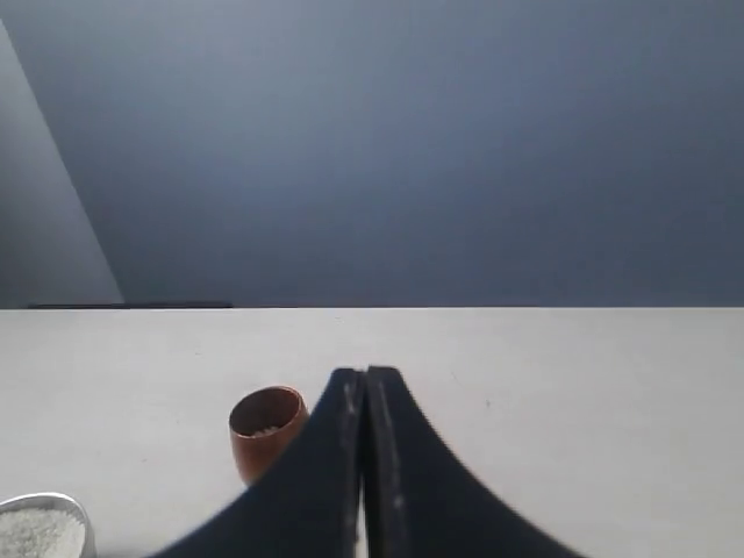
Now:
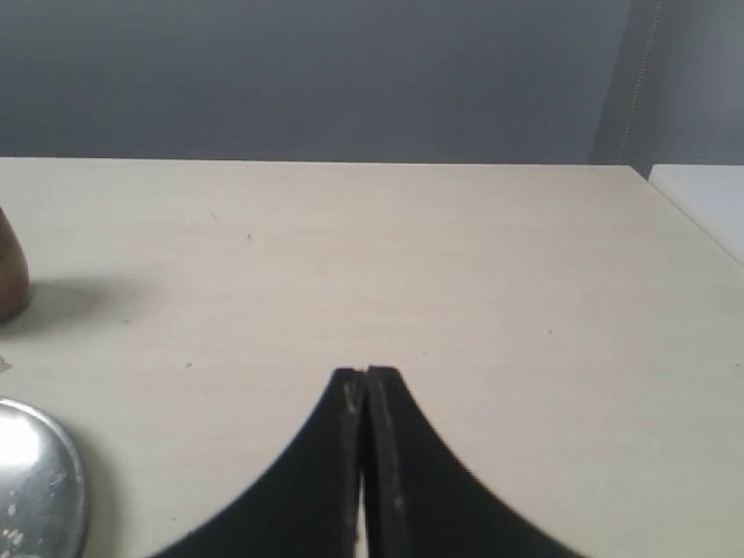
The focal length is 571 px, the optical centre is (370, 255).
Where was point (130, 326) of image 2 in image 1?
hidden
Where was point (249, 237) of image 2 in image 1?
[490, 405]
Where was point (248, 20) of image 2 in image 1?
[475, 168]
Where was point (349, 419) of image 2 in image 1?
on the gripper
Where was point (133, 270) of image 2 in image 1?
hidden
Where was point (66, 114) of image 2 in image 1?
[325, 256]
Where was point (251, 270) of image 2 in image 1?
[496, 445]
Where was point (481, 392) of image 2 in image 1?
out of view
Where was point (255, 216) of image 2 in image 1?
[493, 379]
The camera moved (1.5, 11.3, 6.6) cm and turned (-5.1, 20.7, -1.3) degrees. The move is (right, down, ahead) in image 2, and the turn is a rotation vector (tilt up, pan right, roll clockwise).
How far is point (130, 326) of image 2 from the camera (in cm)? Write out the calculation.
Same point in image 1: hidden, so can't triangulate
Depth by eye ~ 41.5 cm
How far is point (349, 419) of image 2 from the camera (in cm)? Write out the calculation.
Same point in image 1: it moves with the camera, so can't triangulate
Depth by eye ~ 9.3 cm
